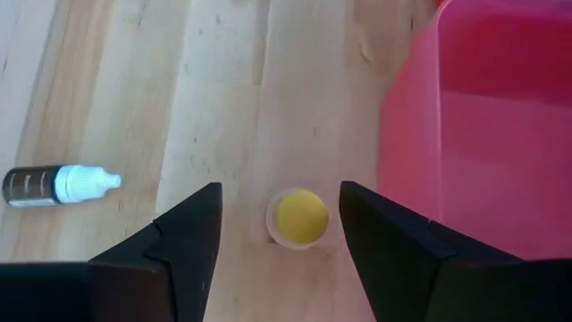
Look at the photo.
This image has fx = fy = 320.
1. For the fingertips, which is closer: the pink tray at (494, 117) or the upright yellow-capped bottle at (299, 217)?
the upright yellow-capped bottle
